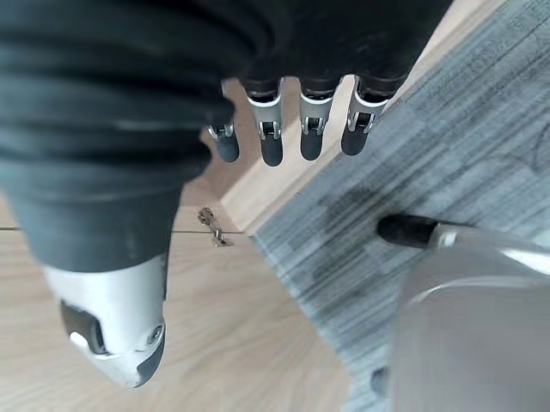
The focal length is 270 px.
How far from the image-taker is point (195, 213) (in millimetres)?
527

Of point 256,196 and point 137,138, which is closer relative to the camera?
point 137,138

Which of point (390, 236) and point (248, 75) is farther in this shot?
point (390, 236)

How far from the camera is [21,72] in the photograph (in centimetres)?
3.8

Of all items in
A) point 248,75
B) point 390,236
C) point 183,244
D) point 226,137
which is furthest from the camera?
point 390,236

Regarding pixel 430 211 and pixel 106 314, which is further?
pixel 430 211

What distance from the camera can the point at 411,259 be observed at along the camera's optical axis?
0.55 metres

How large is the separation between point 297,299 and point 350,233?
206mm

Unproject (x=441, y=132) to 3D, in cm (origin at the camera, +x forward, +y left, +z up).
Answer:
(52.9, -35.2, 16.9)

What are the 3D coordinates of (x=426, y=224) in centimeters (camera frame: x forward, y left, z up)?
(53.7, -32.9, -1.1)

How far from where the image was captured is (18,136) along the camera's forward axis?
0.138ft

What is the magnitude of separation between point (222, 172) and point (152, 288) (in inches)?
25.35

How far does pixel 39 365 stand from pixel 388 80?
1.134 ft

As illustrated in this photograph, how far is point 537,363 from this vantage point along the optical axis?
12.8cm

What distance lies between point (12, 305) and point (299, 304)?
543 millimetres

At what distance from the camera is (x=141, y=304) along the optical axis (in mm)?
62

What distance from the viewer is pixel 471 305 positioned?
0.23m

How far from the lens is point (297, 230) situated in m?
0.67

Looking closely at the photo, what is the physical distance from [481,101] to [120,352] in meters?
0.67

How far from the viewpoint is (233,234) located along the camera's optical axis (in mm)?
609

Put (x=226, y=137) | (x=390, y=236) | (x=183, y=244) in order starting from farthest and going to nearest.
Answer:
(x=390, y=236) → (x=183, y=244) → (x=226, y=137)

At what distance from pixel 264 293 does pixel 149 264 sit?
0.58 meters

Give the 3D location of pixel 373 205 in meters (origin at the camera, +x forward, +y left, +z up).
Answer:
(0.587, -0.244, 0.029)
